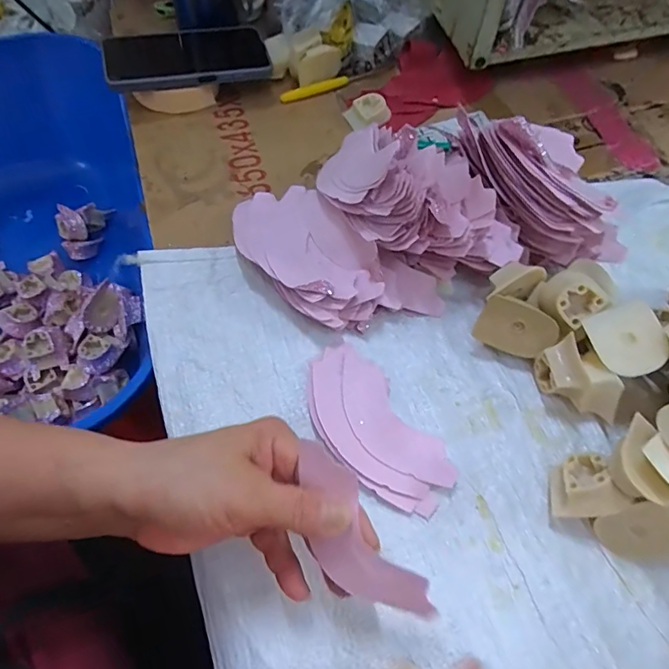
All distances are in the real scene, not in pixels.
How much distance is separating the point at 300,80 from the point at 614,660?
0.56 meters

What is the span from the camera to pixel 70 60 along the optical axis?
633 mm

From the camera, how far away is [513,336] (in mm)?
358

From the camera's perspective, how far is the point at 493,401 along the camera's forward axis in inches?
14.18

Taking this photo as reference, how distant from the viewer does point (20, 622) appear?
282 mm

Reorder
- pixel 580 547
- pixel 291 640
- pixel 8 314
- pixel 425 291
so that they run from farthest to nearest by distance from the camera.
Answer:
pixel 8 314, pixel 425 291, pixel 580 547, pixel 291 640

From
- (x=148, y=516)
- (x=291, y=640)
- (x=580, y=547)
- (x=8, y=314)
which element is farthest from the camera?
(x=8, y=314)

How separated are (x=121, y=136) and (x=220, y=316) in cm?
45.3

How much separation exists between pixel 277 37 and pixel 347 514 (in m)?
0.51

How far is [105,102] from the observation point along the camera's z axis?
25.83 inches

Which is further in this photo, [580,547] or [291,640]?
[580,547]

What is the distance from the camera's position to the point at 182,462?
0.753ft

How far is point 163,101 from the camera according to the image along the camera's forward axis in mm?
477

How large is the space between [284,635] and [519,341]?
25.6 centimetres

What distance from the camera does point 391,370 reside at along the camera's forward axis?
1.216 feet

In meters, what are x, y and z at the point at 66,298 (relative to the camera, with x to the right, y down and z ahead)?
(-0.343, -0.046, 0.601)

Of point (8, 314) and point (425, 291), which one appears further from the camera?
point (8, 314)

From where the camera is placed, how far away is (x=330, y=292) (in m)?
0.36

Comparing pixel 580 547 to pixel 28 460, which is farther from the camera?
pixel 580 547

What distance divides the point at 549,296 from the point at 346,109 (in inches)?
11.98

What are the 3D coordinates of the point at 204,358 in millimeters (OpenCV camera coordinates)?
(-102, 19, 366)

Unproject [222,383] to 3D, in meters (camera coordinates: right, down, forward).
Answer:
(-0.085, 0.037, 0.357)

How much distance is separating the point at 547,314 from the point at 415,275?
0.11 metres
